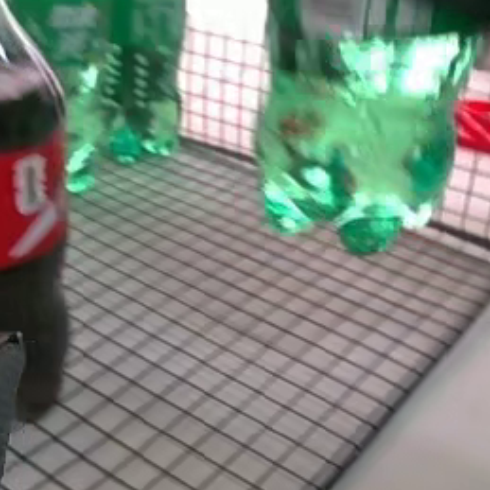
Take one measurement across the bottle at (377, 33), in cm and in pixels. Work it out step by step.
Actual size ≈ 5.4 cm
Edges: (267, 20), (477, 45)
Size in the image = sqrt((477 - 267)^2 + (45 - 20)^2) = 211 px
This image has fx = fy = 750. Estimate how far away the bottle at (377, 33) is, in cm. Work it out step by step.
Distance from the camera = focal length * actual size / size in the image = 750 * 5.4 / 211 = 19.2 cm
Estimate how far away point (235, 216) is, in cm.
38.5
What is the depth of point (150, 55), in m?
0.399
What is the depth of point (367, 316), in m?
0.317
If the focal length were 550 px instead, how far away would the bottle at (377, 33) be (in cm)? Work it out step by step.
Distance from the camera = focal length * actual size / size in the image = 550 * 5.4 / 211 = 14.1 cm
